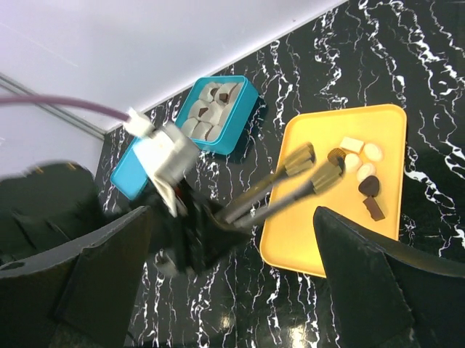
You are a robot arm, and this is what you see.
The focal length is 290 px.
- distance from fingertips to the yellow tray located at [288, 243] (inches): 14.9
